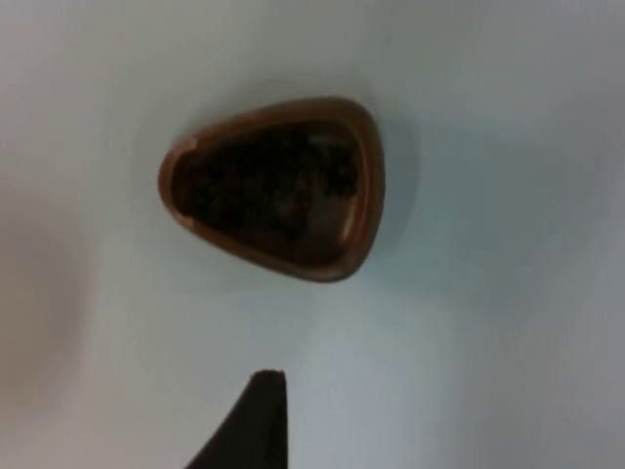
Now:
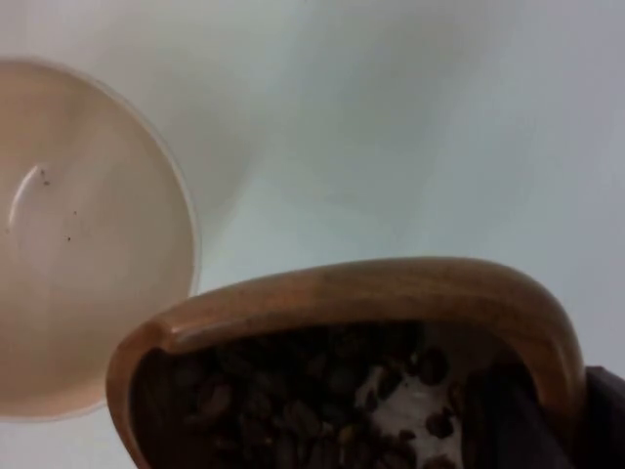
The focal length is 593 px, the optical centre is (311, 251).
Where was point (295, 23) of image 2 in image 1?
[108, 71]
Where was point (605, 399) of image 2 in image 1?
on the gripper
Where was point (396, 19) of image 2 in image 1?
[238, 35]
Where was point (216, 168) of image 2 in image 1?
[56, 279]
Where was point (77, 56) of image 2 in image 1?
out of view
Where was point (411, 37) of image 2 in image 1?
[263, 55]
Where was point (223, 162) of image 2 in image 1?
[62, 270]
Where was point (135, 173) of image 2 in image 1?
out of view
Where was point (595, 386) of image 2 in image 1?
on the gripper
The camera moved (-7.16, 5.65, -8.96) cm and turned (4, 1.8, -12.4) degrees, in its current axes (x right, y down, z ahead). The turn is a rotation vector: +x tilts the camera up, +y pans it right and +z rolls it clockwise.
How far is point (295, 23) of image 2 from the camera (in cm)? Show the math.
Match in image 1: (108, 71)
Lens distortion: small
Corrected for the turn = (108, 71) rotated by (-4, -1.8, 12.4) degrees = (130, 73)
Parallax in x = 130 - 295 = -165 px
Pixels from centre = 130 - 311 = -181 px
Depth = (focal length * move right - pixels from centre * move ahead) / parallax = (593 * (-7.16) - (-181) * (-8.96)) / (-165) = (-4245.88 - 1621.76) / (-165) = -5867.64 / (-165) = 35.6 cm
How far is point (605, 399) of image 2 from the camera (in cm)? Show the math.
Match in image 1: it moves with the camera, so can't triangulate
Depth by eye ~ 10.7 cm
